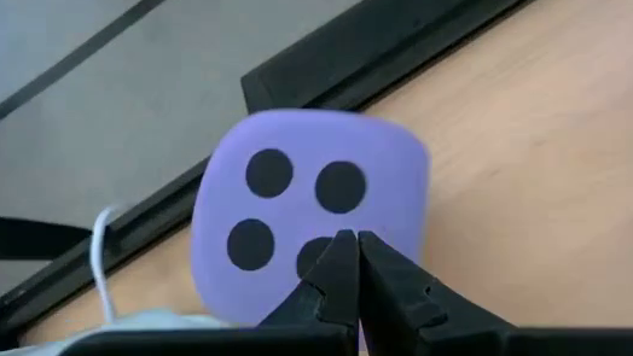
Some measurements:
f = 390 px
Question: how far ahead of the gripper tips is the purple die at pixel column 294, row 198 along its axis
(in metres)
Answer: 0.028

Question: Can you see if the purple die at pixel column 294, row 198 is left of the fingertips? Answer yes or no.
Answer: Yes.

